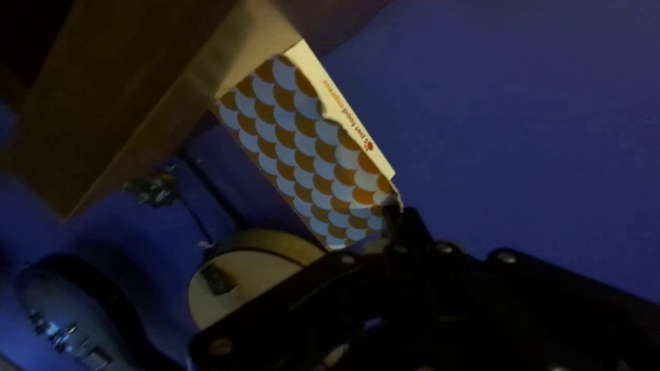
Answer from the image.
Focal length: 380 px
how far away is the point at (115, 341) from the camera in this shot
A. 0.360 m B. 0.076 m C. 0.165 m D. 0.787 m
D.
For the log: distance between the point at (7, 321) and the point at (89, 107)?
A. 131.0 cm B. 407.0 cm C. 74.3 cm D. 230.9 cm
A.
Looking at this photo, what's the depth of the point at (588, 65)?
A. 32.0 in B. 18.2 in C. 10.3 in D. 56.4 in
B.
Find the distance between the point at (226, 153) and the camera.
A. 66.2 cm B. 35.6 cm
A.
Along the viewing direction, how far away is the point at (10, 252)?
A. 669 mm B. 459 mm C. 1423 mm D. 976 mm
D.
